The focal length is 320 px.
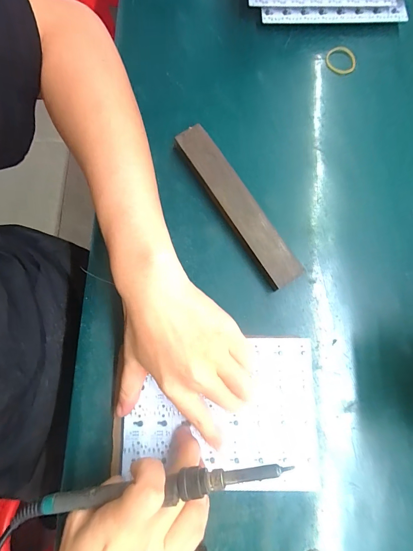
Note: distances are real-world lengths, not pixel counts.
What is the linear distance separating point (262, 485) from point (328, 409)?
0.09 metres

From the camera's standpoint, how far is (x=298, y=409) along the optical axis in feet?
0.96

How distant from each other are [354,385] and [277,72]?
1.148ft

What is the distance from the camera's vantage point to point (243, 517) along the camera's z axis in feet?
0.93

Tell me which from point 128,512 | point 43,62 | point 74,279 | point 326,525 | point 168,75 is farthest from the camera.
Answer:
point 74,279

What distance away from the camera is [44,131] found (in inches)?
43.74

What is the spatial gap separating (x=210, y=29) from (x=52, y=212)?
0.97 metres

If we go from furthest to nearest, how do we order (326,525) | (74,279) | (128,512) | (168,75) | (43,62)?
(74,279), (168,75), (326,525), (43,62), (128,512)

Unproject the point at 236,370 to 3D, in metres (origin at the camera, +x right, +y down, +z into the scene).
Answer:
(0.021, 0.068, 0.230)

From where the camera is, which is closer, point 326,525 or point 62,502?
point 62,502

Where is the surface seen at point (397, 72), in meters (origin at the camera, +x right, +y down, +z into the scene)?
(0.219, -0.233, 0.372)

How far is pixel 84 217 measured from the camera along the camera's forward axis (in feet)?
3.86

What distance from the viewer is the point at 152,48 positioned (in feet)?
1.27

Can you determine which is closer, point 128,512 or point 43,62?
point 128,512

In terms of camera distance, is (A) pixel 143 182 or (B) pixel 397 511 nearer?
(A) pixel 143 182

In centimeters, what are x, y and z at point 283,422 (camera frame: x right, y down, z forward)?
(6.9, 13.1, 28.9)

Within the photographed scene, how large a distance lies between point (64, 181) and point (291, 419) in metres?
1.12

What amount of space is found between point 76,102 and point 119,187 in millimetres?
68

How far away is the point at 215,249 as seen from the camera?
33.0 centimetres

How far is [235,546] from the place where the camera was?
0.913 ft

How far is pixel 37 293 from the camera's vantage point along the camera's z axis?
42.8 centimetres

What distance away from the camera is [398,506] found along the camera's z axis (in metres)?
0.28

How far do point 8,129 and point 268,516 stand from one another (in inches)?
15.15
